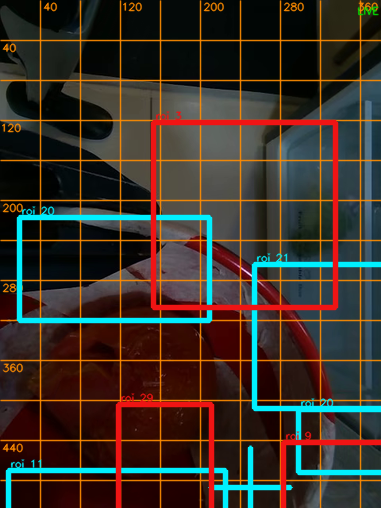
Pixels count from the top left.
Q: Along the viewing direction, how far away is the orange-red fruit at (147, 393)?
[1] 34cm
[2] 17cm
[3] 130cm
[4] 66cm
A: 2
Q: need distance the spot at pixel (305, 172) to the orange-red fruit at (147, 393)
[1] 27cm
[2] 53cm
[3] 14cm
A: 2
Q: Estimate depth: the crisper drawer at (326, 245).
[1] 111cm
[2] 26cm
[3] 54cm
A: 3
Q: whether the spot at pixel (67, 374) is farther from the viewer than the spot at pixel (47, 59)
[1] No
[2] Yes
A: 1
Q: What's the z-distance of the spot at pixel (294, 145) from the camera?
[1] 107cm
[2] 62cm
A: 2
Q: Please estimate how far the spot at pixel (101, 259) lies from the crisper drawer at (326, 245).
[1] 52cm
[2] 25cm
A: 1
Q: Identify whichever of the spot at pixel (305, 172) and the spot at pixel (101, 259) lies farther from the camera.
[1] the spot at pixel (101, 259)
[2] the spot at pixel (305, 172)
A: 2
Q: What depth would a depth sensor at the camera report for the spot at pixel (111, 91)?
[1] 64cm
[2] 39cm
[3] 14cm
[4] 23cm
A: 1
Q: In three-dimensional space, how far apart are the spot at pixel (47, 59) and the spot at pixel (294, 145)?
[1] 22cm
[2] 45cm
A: 2
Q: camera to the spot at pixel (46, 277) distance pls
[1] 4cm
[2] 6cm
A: 2
